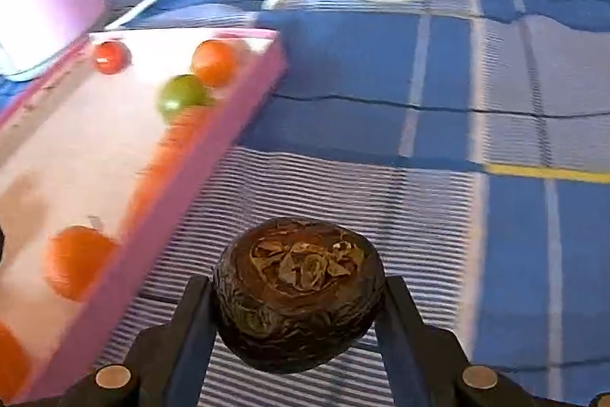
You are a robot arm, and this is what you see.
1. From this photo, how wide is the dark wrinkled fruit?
That'd be about 4 cm.
